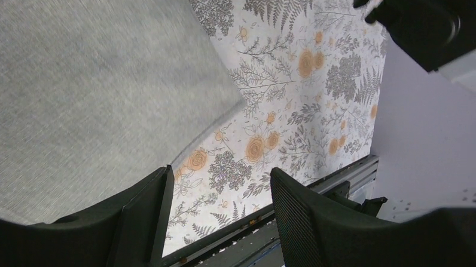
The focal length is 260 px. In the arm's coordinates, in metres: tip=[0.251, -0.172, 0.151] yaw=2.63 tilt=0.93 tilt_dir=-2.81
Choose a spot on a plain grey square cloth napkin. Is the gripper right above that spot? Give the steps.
Plain grey square cloth napkin: pixel (103, 91)
Where the gripper would land: (125, 131)
Error right in the picture ~ -0.016 m
Error up in the picture ~ 0.039 m
Picture right, in the arm's axes = (cos(yaw), sin(yaw)) = (cos(2.63), sin(2.63)) = (-0.872, 0.490)
Picture up, in the arm's axes = (-sin(yaw), cos(yaw)) = (-0.490, -0.872)
Move = error right * picture right + error up * picture up = -0.016 * (-0.872, 0.490) + 0.039 * (-0.490, -0.872) = (-0.005, -0.042) m
Goal = tip + move = (0.251, -0.172) + (-0.005, -0.042) = (0.246, -0.214) m
Distance to move = sqrt((-0.005)**2 + (-0.042)**2) = 0.042 m
Lined up (within 0.02 m)? 0.042 >= 0.02, so no
